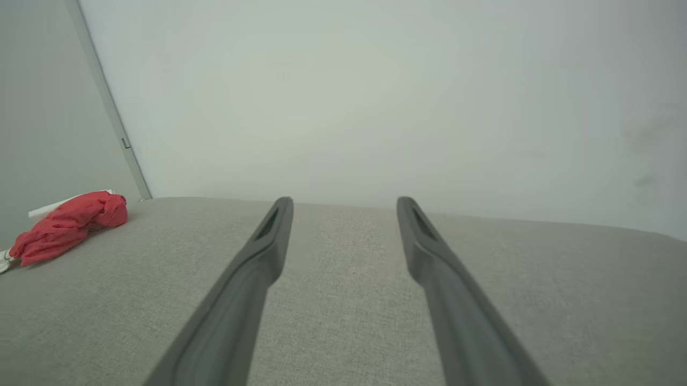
The camera's distance to the garment at (67, 224) comes out to 16.7 in.
The actual distance between the spot at pixel (483, 106) and the garment at (67, 224) is close to 31.6 in.
The estimated depth of the spot at pixel (317, 365) from the camera is 8.7 in.
The distance from the camera to the spot at pixel (199, 321) is 2.4 in.
The depth of the spot at pixel (69, 294) is 12.6 in.
Going straight from the spot at pixel (317, 365) to the spot at pixel (69, 294) covers 13.9 in.
Looking through the camera, the spot at pixel (283, 110) is about 26.2 in away.
The distance from the spot at pixel (283, 110) to the spot at pixel (65, 211) is 18.7 in.
